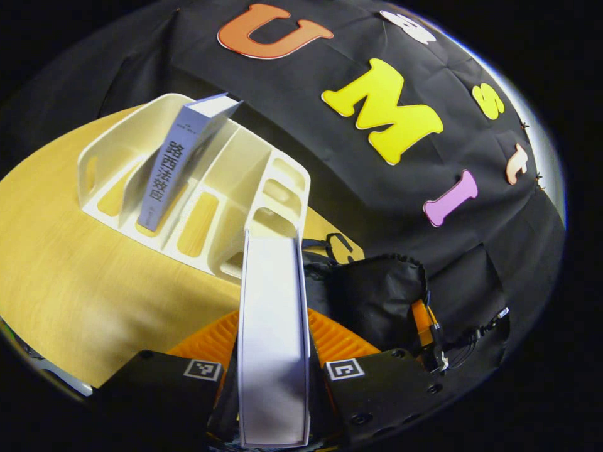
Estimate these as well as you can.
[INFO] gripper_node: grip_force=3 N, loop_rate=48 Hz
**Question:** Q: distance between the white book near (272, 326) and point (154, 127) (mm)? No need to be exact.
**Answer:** Just about 440 mm.

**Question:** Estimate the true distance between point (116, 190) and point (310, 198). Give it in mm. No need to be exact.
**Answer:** Somewhere around 620 mm.

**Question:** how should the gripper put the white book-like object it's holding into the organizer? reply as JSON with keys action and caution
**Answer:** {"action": "line it up with an empty slot, lower it in slowly, then open the fingers", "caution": "don't hit the dividers or the book already in there"}

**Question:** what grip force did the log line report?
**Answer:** 3 N

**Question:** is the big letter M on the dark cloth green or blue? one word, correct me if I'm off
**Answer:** Yellow

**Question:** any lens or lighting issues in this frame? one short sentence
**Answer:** Strong fisheye distortion with black corners, but the scene is lit well enough to make out.

